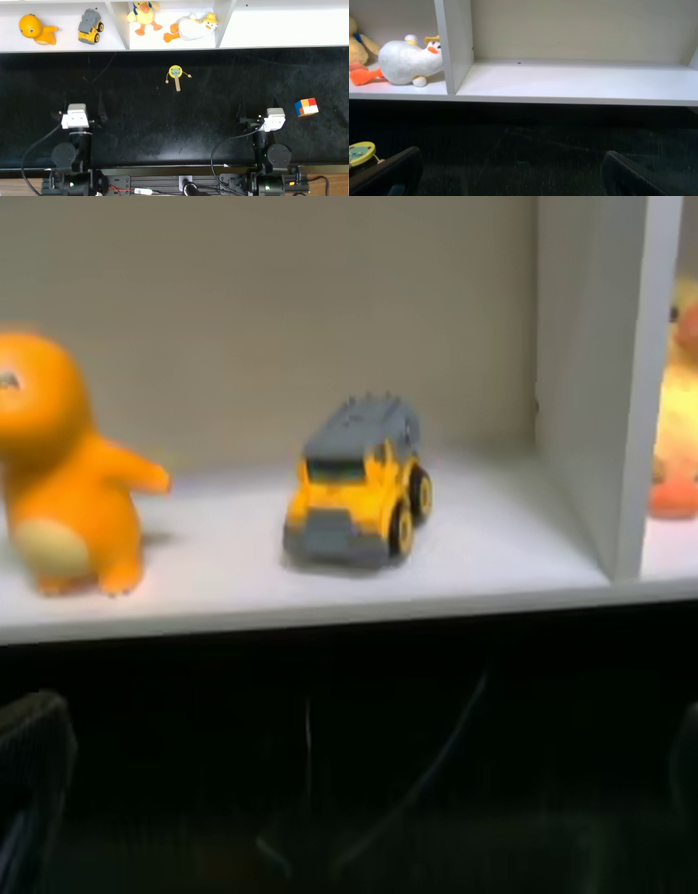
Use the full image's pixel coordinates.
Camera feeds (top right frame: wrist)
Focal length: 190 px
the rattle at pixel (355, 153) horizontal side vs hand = left
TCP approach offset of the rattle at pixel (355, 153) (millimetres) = 142
